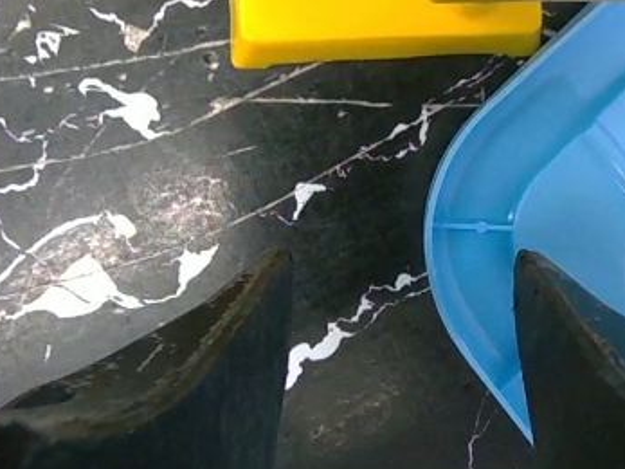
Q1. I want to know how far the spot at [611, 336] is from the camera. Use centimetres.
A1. 9.2 centimetres

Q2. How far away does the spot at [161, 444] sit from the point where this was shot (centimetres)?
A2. 7.4 centimetres

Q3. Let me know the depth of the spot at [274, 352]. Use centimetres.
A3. 13.0 centimetres

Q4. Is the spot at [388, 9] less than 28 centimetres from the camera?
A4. Yes

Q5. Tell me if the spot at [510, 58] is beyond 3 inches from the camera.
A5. Yes

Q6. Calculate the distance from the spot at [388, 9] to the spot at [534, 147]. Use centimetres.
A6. 5.2 centimetres

